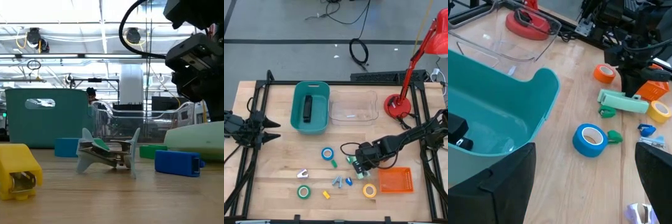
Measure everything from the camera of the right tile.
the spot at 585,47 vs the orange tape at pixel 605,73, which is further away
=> the spot at 585,47
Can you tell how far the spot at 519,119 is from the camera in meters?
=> 0.361 m
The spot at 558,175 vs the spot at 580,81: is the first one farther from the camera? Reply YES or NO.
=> NO
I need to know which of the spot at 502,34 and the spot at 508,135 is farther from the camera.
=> the spot at 502,34
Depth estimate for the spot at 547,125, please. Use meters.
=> 0.384 m
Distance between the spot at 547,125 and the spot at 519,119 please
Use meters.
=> 0.054 m
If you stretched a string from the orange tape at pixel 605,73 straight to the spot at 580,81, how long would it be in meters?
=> 0.085 m
